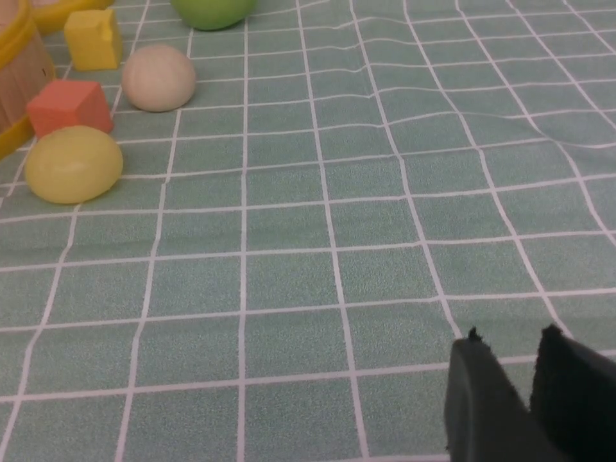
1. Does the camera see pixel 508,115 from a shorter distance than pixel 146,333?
nope
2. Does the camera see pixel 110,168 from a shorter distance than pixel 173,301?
nope
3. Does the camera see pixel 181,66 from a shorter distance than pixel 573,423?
nope
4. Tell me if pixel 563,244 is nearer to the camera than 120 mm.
nope
